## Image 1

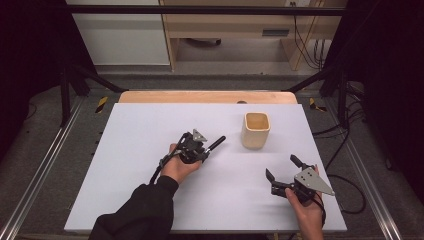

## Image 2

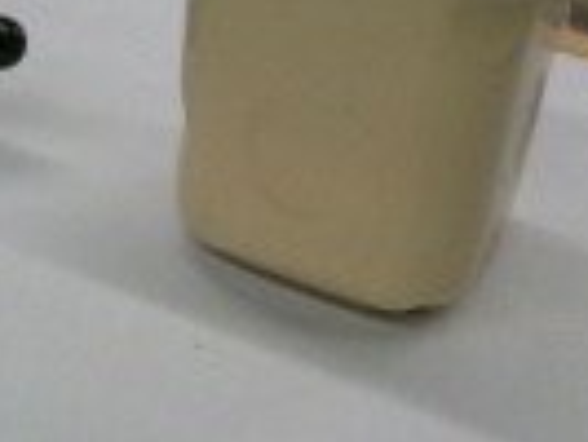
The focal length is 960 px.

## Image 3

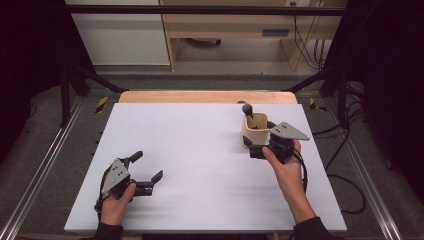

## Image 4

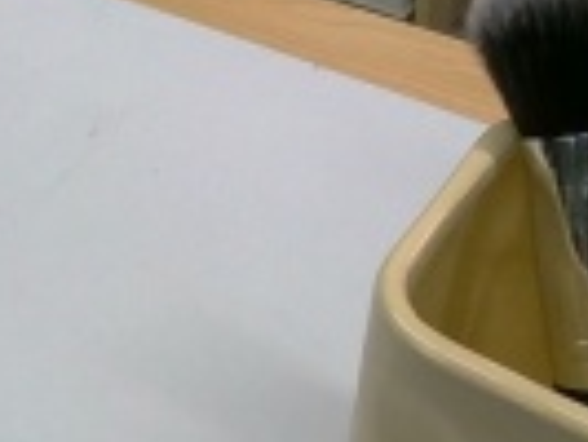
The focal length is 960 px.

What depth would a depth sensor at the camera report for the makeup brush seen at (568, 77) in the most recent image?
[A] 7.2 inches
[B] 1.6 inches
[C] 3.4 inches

[A] 7.2 inches

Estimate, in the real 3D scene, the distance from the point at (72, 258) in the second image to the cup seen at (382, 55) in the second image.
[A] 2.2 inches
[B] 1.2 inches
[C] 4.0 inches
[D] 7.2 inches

[C] 4.0 inches

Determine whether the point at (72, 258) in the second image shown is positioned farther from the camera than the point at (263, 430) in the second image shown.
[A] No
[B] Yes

[B] Yes

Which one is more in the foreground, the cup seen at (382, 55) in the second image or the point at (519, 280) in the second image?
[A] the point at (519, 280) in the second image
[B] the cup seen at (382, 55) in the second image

[B] the cup seen at (382, 55) in the second image

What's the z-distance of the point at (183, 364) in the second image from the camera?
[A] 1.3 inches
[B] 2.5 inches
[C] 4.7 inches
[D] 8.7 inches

[D] 8.7 inches

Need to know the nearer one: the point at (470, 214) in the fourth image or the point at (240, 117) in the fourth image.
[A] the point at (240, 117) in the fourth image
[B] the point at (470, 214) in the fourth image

[B] the point at (470, 214) in the fourth image

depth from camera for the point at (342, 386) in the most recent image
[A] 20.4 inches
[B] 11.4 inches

[B] 11.4 inches

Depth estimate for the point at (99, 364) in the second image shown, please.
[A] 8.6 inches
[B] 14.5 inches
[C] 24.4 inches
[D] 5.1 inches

[A] 8.6 inches

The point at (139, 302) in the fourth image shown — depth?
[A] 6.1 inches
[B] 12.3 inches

[B] 12.3 inches

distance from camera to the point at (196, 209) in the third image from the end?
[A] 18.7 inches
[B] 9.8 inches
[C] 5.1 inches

[B] 9.8 inches

